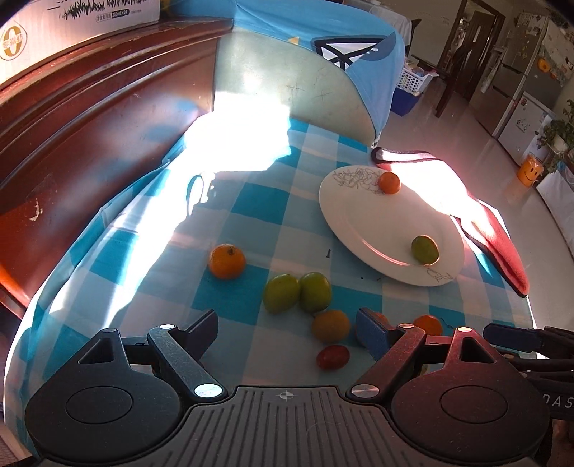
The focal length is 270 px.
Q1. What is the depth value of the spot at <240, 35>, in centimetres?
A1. 34.0

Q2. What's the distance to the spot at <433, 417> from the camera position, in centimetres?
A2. 4.5

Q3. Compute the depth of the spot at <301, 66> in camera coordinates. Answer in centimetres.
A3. 36.8

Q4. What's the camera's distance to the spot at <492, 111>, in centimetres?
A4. 213.7

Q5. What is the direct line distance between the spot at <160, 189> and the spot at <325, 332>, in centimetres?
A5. 24.2

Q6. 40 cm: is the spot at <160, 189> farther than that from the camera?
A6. No.

